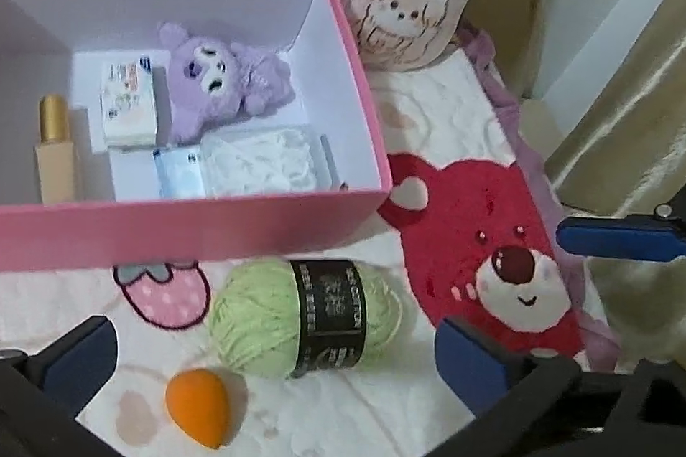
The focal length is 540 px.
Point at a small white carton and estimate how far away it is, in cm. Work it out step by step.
Pixel: (129, 104)
Edges: (100, 106), (157, 102)
Apparent size = sqrt((157 - 100)^2 + (106 - 102)^2) = 57 px
Actual size: about 4.5 cm
Distance = focal length * actual size / apparent size = 540 * 4.5 / 57 = 42.6 cm
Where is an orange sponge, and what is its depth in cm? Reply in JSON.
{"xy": [199, 405], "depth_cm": 30.6}
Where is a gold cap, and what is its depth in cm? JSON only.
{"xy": [53, 118], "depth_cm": 38.0}
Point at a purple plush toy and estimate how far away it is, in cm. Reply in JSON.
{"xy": [219, 79], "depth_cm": 41.9}
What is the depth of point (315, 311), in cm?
31.6
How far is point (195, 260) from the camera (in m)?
0.379
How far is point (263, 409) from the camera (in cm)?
34.1
